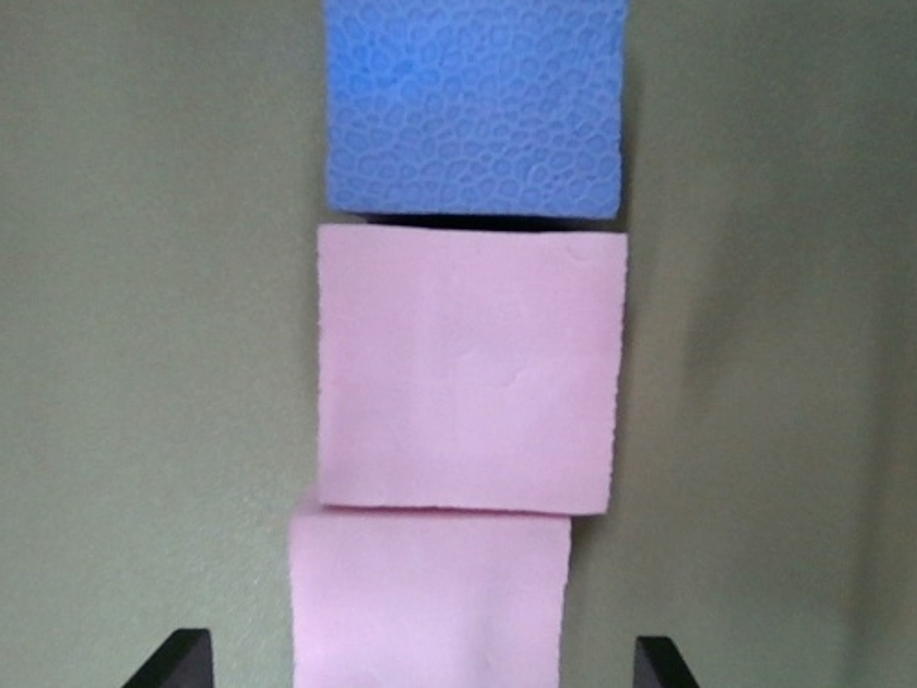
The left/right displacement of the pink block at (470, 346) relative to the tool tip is 1.0 cm right.
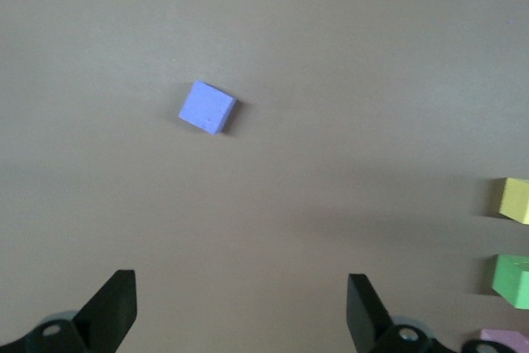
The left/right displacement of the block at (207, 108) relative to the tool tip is 7.3 cm left.
